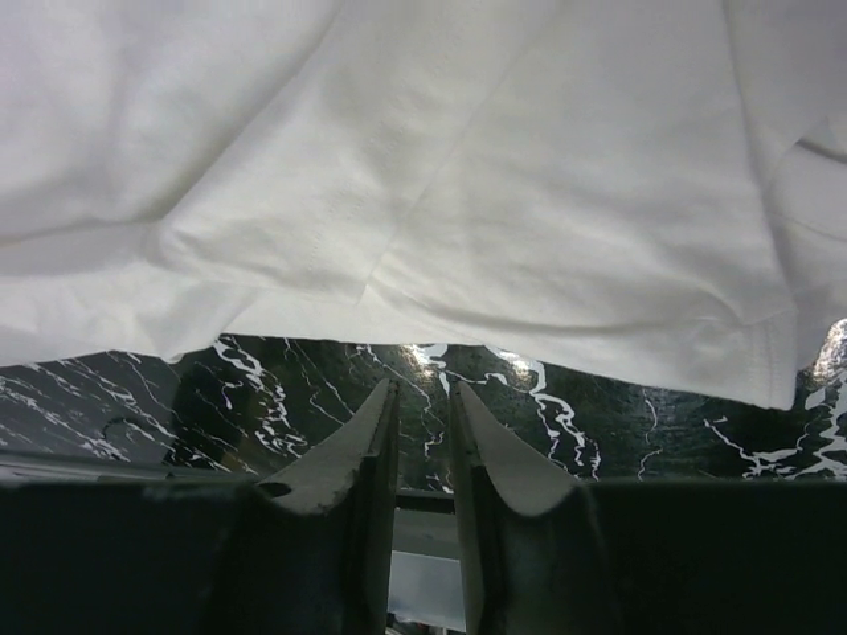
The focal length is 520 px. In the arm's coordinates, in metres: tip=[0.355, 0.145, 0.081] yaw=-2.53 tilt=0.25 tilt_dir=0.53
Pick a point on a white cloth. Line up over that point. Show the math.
White cloth: pixel (557, 181)
Going straight down, the gripper lands at: (461, 264)
Error right in the picture ~ 0.028 m
Error up in the picture ~ 0.034 m
Picture right, in the arm's axes = (cos(yaw), sin(yaw)) = (cos(-2.53), sin(-2.53)) = (-0.819, -0.574)
Picture up, in the arm's axes = (-sin(yaw), cos(yaw)) = (0.574, -0.819)
Move = error right * picture right + error up * picture up = 0.028 * (-0.819, -0.574) + 0.034 * (0.574, -0.819) = (-0.003, -0.044) m
New position = tip + move = (0.355, 0.145) + (-0.003, -0.044) = (0.352, 0.101) m
Length of the move = sqrt((-0.003)**2 + (-0.044)**2) = 0.044 m
Lined up to begin with (within 0.02 m)? 0.044 >= 0.02, so no
